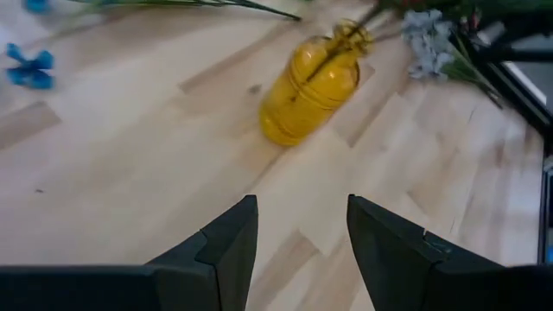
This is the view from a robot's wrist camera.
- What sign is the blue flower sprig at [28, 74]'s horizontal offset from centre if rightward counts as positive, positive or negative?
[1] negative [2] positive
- [1]
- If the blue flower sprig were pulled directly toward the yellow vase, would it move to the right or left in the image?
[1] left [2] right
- [2]
